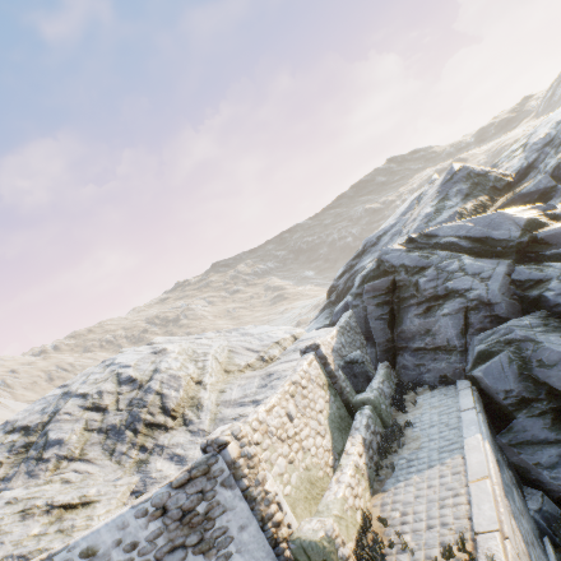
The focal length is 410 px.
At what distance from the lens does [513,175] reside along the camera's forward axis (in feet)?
73.9

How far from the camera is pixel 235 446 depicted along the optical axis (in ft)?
22.9

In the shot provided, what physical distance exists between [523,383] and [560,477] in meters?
2.30

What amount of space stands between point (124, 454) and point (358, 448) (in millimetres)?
7524

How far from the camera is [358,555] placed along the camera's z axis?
22.2 feet

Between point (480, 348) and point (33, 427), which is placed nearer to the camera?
point (480, 348)

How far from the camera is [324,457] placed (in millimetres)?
9811

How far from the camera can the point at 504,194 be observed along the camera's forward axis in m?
21.7

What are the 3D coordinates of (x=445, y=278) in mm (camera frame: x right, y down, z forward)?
(5198, 34, 13682)

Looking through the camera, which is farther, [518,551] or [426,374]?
[426,374]

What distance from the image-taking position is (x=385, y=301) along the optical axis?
51.6 ft

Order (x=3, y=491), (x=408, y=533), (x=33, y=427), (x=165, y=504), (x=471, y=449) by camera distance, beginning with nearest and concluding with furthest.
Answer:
(x=165, y=504) → (x=408, y=533) → (x=471, y=449) → (x=3, y=491) → (x=33, y=427)

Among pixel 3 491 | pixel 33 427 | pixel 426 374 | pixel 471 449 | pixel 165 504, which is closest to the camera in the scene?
pixel 165 504

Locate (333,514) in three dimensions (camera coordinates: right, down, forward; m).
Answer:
(0.95, 4.32, 7.25)

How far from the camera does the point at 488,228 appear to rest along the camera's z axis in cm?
1449

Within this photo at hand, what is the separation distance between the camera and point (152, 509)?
6.53 m

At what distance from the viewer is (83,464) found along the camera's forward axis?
1203cm

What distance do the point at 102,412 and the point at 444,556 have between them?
41.4 feet

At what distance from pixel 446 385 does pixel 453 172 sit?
12.3m

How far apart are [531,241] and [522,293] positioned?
202 cm

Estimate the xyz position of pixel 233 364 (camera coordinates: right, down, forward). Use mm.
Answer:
(-2275, 4054, 18998)

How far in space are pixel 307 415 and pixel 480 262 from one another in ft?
24.7

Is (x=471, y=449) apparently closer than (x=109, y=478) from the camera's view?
Yes
